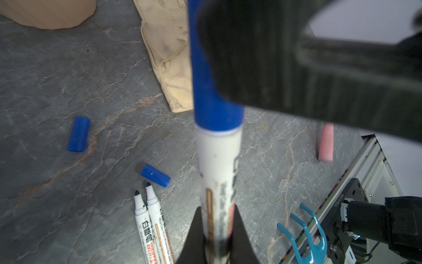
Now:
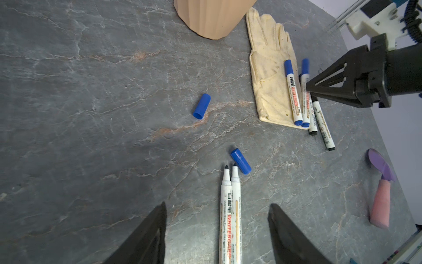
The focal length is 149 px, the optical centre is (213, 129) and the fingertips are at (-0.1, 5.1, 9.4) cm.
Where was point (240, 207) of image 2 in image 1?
[163, 227]
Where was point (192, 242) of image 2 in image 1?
out of view
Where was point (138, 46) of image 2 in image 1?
out of view
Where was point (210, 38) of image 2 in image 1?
[65, 28]
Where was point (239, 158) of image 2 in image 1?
[152, 174]
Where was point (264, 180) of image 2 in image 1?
[194, 179]
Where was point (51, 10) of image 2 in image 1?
out of view
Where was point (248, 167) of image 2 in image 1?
[165, 178]
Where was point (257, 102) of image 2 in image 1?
[164, 93]
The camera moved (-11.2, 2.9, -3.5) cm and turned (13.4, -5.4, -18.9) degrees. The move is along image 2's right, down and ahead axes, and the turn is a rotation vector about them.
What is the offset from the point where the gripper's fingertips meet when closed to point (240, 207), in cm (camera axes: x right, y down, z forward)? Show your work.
In image 1: (163, 227)
Lens distortion: small
Corrected for the turn = (163, 227) rotated by (-13.4, 5.4, 18.9) degrees = (131, 256)
Disparity in x = 131 - 240 = -109 px
Pixels from centre = 131 - 213 = -82 px
Depth = (focal length * move right - pixels from centre * move ahead) / disparity = (149 * (-11.2) - (-82) * (-3.5)) / (-109) = (-1668.8 - 287) / (-109) = -1955.8 / (-109) = 17.9 cm
Right of the camera ≈ 3.2 cm
Down from the camera ≈ 8.7 cm
From the fingertips = (right, down, depth) - fingertips = (3.2, 8.7, 17.9) - (-0.1, 5.1, 9.4) = (3.3, 3.6, 8.5) cm
Between the fingers? no
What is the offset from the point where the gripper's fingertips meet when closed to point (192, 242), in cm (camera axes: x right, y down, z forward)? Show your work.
In image 1: out of view, so can't triangulate
Estimated depth ≈ 16.2 cm
Right of the camera ≈ -2.3 cm
Down from the camera ≈ 11.5 cm
From the fingertips = (right, down, depth) - fingertips = (-2.3, 11.5, 16.2) - (-0.1, 5.1, 9.4) = (-2.2, 6.4, 6.8) cm
Between the fingers? no
